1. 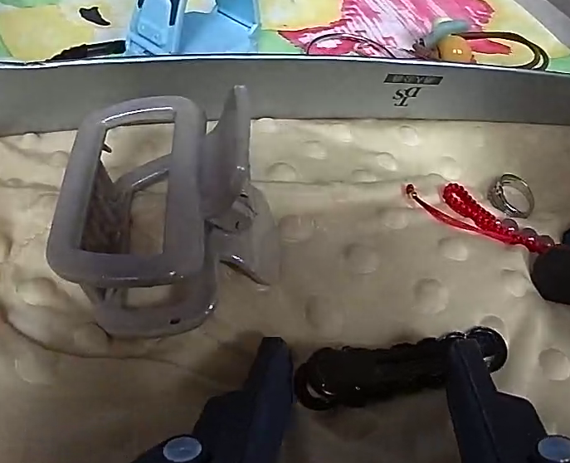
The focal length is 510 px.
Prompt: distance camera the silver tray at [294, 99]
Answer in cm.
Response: Around 18.3 cm

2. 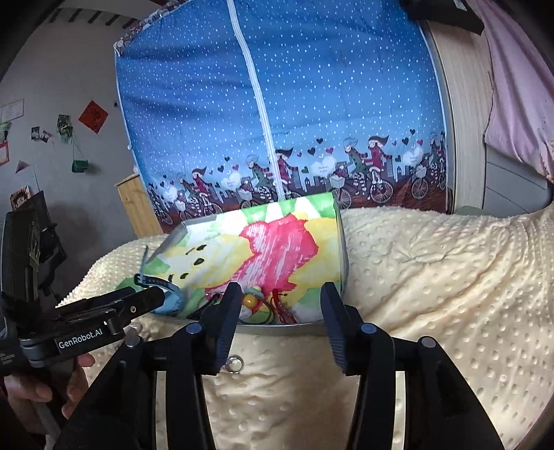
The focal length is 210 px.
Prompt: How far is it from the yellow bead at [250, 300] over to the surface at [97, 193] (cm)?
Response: Around 238.3 cm

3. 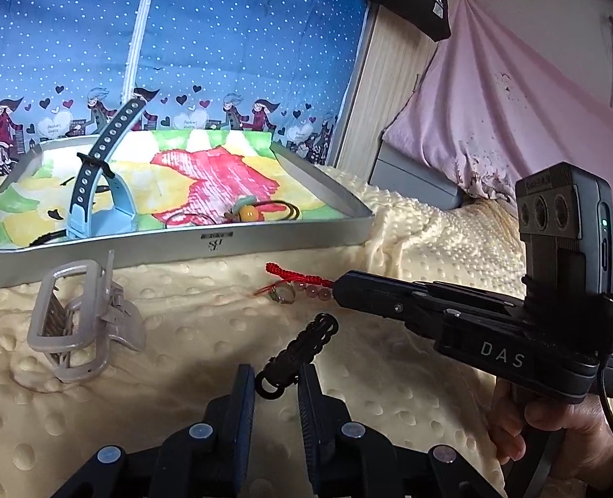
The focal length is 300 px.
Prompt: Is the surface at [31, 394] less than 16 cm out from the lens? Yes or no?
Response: Yes

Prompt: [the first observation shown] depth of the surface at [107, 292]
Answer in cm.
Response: Around 11.9 cm

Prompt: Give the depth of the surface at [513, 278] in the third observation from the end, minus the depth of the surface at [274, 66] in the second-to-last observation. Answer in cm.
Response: -47.8 cm

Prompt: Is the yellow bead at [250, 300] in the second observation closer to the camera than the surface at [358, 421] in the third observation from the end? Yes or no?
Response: No

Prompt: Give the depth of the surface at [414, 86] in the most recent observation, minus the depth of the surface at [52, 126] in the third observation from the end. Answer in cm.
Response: 107.0 cm

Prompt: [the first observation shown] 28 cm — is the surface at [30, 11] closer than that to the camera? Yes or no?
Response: Yes

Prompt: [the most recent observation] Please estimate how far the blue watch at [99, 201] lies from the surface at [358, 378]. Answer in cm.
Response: Around 26.8 cm

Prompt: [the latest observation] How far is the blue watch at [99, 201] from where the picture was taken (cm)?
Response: Around 23.6 cm

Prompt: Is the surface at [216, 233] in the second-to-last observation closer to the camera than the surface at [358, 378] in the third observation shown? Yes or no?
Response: No

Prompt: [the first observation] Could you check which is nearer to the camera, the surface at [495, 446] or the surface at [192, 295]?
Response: The surface at [495, 446]

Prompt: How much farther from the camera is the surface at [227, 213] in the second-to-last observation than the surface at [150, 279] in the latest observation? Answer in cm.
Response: 25.9 cm

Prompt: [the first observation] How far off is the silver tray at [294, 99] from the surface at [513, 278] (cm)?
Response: Around 10.0 cm

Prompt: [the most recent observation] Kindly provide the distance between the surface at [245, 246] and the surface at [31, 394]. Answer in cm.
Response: Around 17.9 cm

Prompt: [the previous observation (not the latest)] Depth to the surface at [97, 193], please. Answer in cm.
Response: Around 161.7 cm

